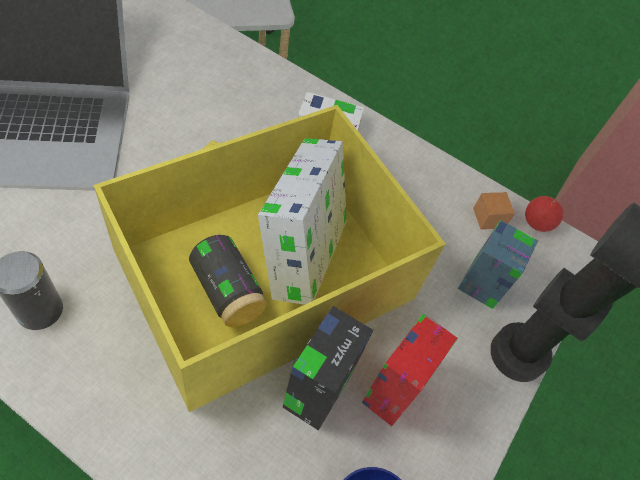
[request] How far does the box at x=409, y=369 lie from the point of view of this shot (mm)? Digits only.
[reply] 736
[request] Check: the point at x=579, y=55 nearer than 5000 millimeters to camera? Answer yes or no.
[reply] Yes
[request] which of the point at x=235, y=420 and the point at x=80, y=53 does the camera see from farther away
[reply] point at x=80, y=53
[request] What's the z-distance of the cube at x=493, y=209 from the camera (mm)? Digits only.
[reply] 1038
